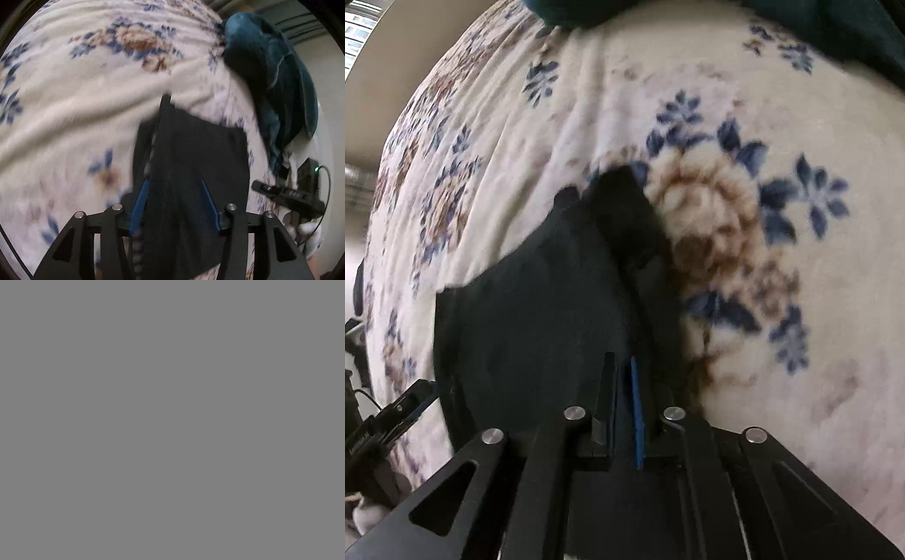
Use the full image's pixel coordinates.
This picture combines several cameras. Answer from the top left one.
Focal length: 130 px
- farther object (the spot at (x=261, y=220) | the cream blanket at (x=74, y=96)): the cream blanket at (x=74, y=96)
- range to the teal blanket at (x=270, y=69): 34.9 cm
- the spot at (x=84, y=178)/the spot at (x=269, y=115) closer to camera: the spot at (x=84, y=178)
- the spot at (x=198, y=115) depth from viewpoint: 25.6 cm
